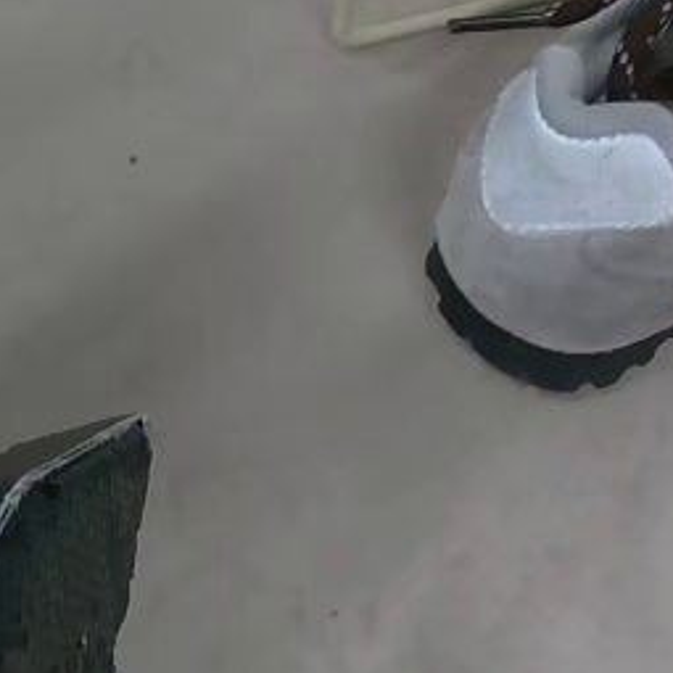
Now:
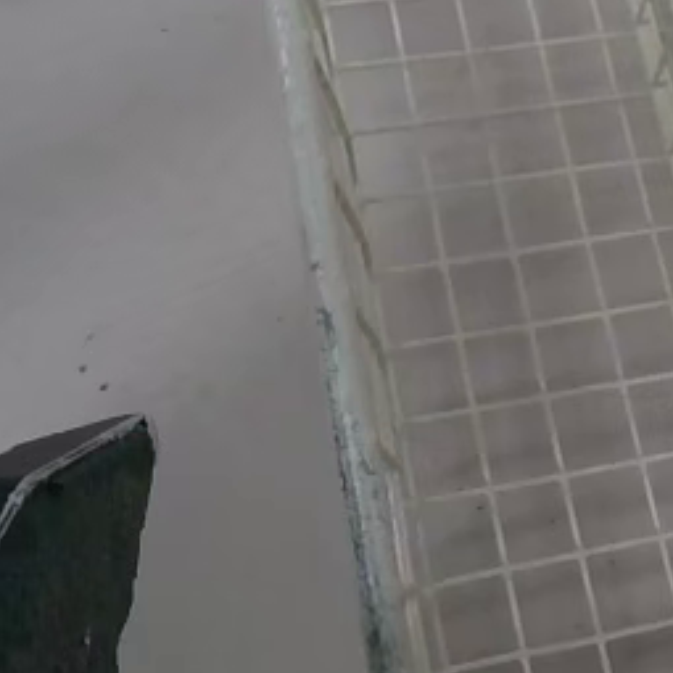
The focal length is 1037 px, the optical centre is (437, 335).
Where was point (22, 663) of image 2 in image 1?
on the gripper
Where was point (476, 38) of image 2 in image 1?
out of view
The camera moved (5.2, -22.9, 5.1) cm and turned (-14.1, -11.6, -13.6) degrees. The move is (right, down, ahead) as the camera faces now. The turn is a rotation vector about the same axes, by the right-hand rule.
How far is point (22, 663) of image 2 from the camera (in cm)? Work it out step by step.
Same point in image 1: it moves with the camera, so can't triangulate
Depth ≈ 7.0 cm
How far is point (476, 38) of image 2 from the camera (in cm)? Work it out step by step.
Same point in image 1: out of view, so can't triangulate
Depth ≈ 21.2 cm
